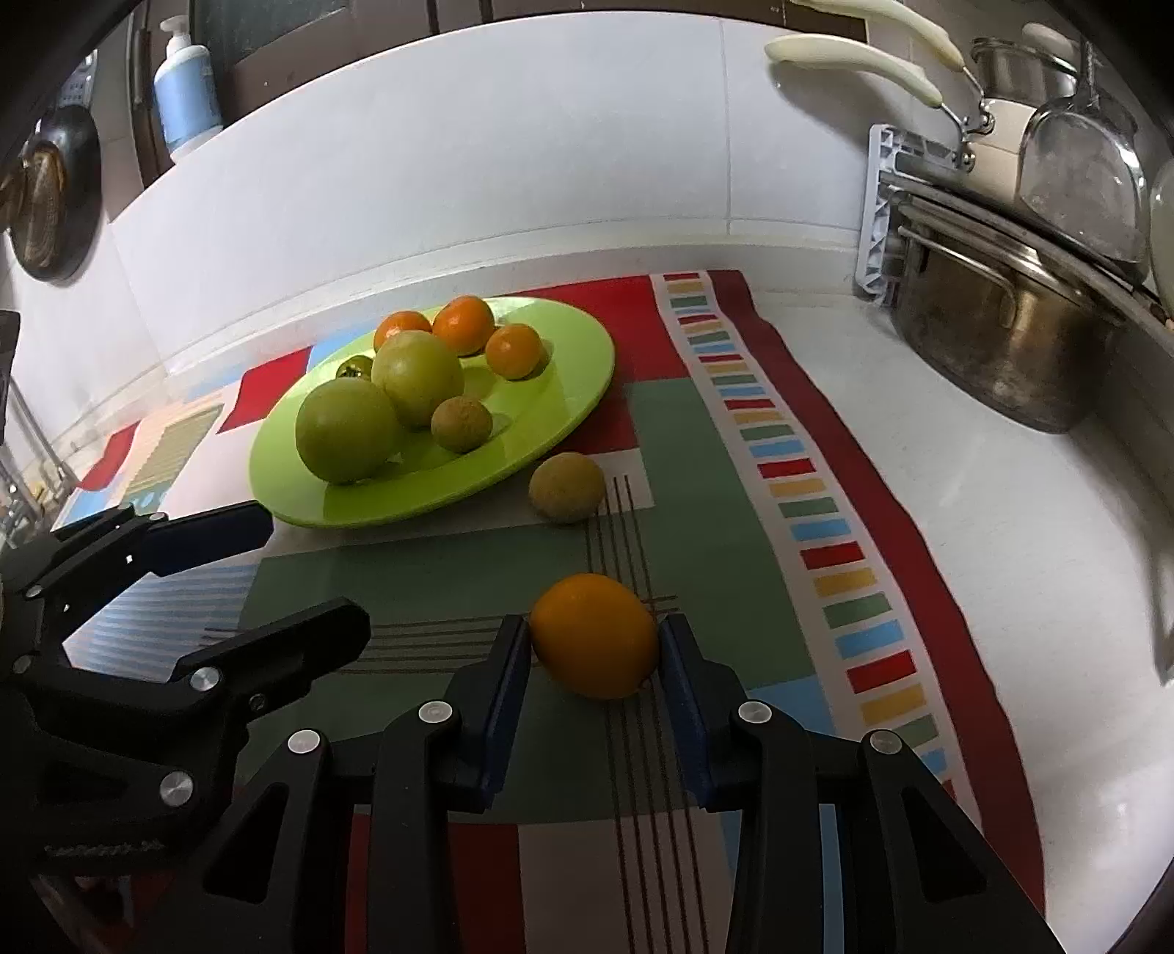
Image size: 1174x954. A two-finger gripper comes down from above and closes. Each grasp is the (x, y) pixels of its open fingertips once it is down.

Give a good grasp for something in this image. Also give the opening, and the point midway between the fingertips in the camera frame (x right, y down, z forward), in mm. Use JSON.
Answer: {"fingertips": [[536, 550], [619, 474]], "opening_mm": 48, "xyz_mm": [-5, 2, 173]}

